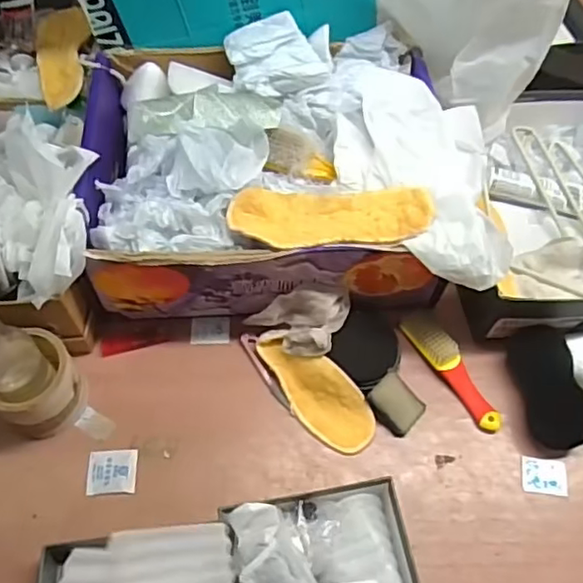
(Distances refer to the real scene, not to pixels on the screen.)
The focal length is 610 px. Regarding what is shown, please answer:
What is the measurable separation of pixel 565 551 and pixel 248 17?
682 millimetres

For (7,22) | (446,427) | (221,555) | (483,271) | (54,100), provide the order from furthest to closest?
(7,22)
(54,100)
(446,427)
(483,271)
(221,555)

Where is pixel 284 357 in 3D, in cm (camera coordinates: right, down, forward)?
(-0.7, 7.3, 68.2)

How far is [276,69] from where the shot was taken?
2.276ft

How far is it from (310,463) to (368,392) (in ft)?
0.315

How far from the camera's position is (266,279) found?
0.652 m

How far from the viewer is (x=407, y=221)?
2.029 feet

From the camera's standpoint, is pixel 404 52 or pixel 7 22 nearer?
pixel 404 52

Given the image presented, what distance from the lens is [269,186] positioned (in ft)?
2.233

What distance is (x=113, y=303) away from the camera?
0.683 m

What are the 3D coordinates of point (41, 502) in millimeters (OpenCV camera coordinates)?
(-252, 213, 617)

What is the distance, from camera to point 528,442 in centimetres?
66.1

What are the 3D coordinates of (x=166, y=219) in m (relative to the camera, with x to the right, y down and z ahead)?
(-0.125, -0.072, 0.613)

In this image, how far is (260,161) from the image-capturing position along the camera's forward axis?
0.653 metres

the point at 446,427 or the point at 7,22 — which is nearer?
the point at 446,427

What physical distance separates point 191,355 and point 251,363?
7.1cm

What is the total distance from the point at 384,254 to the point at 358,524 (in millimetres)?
263

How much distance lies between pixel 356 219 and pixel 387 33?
0.276 m

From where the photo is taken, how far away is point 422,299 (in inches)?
28.46

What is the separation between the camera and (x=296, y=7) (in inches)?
28.83

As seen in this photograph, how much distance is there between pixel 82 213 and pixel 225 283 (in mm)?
162

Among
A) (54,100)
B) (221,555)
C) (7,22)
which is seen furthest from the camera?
(7,22)

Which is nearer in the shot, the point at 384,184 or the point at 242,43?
the point at 384,184
